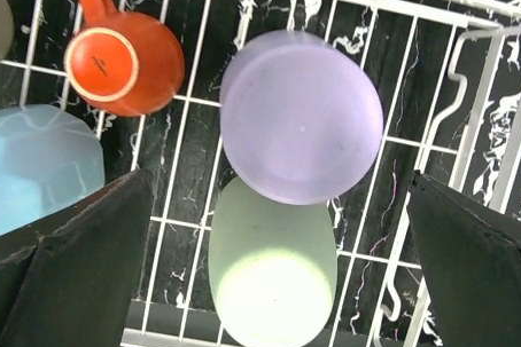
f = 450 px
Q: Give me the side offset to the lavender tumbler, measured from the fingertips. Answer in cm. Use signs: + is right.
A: 0.9
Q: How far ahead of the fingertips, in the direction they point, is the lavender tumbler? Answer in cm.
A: 2.7
